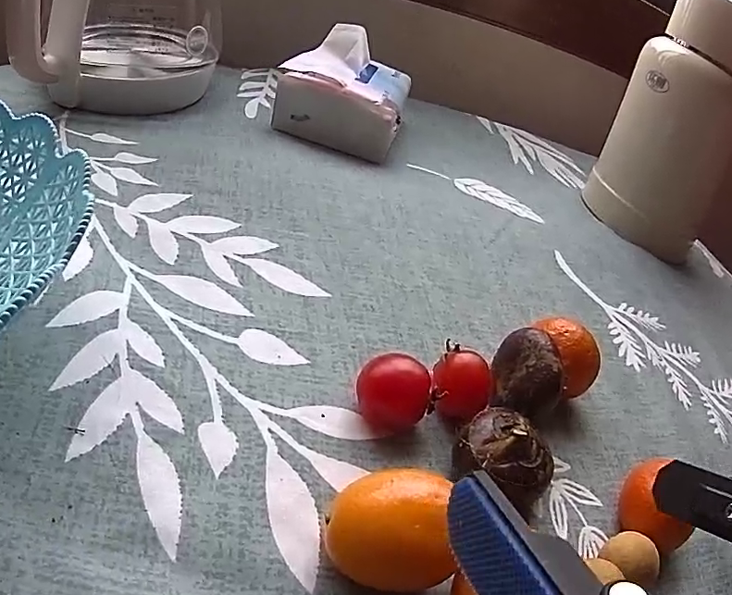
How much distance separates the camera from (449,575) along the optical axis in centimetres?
15.5

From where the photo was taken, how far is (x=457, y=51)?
648 millimetres

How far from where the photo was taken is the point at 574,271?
14.90 inches

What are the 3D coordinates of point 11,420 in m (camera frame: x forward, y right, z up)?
(0.163, -0.118, -0.042)

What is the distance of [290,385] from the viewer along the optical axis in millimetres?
221

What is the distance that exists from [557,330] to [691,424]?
123 millimetres

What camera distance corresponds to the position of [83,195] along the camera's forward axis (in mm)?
188

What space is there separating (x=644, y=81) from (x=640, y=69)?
0.016 metres

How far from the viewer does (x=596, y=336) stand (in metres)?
0.326

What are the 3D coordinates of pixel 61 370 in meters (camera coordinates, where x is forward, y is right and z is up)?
(0.189, -0.112, -0.027)

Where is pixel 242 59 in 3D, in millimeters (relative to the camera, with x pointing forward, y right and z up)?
(604, -129, 274)

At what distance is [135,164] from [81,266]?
0.358 feet

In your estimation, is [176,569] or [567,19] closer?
[176,569]

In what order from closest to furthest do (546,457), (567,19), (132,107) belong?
(546,457)
(132,107)
(567,19)

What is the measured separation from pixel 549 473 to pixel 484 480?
0.106m

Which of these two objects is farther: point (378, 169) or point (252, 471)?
point (378, 169)

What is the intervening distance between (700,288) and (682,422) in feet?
0.748

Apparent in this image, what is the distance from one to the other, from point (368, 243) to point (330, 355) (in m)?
0.097

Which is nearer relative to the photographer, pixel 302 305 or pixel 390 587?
pixel 390 587

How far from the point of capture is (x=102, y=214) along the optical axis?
27.2 cm

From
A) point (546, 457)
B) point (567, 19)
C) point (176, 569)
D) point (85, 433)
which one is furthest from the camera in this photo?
point (567, 19)

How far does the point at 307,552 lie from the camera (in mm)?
166

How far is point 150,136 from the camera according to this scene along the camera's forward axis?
1.179 ft
